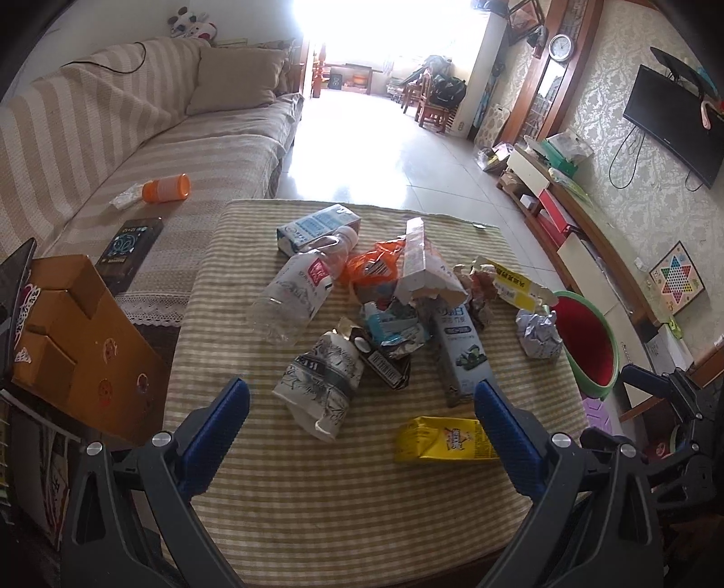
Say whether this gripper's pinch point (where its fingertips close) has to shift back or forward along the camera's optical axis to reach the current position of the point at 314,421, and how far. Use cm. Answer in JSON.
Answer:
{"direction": "forward", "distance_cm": 10.1}

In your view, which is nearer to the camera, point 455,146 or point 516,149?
point 516,149

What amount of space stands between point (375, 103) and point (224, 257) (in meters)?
3.777

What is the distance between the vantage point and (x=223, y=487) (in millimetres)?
187

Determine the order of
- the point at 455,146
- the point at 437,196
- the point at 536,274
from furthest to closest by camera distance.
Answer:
the point at 455,146, the point at 437,196, the point at 536,274

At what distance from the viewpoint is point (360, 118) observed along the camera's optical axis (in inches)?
92.83

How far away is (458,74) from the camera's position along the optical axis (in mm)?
2205

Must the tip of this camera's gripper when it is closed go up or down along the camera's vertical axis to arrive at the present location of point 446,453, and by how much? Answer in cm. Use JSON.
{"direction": "down", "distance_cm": 8.6}

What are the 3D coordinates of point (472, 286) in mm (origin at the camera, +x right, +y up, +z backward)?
(143, 24, -346)

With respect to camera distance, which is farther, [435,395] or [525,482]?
[435,395]

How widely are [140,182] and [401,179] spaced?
4.658 ft

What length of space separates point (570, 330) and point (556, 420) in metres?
0.365

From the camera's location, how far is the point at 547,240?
139.6 cm

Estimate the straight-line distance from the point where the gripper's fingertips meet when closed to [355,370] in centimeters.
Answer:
12.2

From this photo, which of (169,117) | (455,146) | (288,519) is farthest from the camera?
(455,146)

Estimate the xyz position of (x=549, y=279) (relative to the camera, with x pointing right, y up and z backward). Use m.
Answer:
(1.020, 0.138, -1.275)

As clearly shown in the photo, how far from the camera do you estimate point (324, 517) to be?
0.191 meters

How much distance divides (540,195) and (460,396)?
171.3 cm

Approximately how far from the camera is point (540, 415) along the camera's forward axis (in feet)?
0.953

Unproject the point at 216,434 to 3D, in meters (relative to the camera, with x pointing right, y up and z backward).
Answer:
(-0.050, -0.044, -0.078)

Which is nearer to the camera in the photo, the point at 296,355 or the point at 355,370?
the point at 355,370

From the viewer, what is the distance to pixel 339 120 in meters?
2.227

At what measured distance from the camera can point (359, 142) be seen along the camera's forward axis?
1.880 metres

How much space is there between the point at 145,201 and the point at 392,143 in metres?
2.009

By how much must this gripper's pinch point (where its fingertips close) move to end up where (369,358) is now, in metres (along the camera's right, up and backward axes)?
(0.006, -0.016, -0.129)

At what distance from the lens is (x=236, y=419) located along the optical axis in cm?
9.4

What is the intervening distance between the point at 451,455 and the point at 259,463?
168 mm
